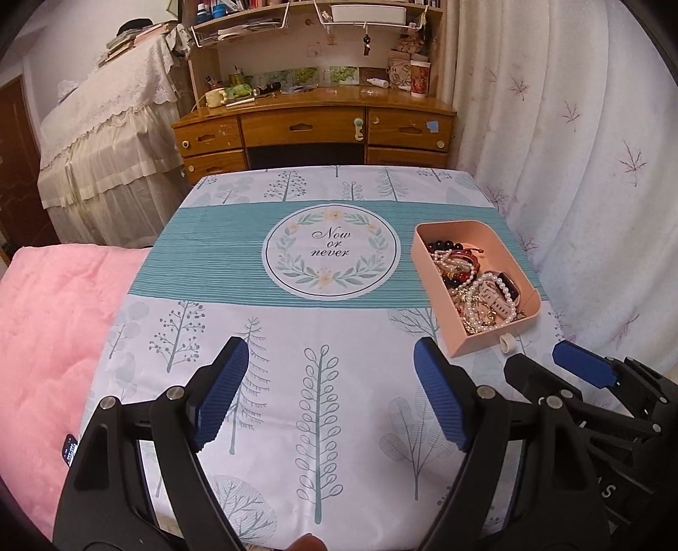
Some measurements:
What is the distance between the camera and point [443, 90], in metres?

It's 0.886 metres away.

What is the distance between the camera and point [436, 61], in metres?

It's 0.877 metres away.

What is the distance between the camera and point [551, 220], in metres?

It's 0.411 metres away.

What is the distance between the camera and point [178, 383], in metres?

It's 0.244 metres away.

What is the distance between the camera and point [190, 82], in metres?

It's 0.952 metres away.

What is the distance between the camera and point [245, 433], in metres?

It's 0.212 metres away.

